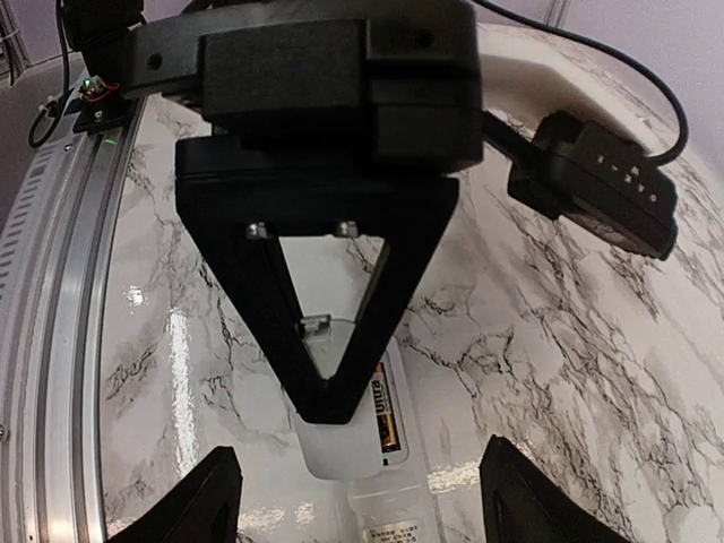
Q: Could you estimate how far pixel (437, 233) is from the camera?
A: ~8.6 cm
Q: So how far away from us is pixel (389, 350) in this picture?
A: ~20.7 cm
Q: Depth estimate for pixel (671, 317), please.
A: ~23.6 cm
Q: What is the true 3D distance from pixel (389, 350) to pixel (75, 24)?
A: ~41.6 cm
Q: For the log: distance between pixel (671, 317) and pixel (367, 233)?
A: ~29.4 cm
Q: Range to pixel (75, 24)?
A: ~26.5 cm
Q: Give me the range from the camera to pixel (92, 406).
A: ~18.1 cm
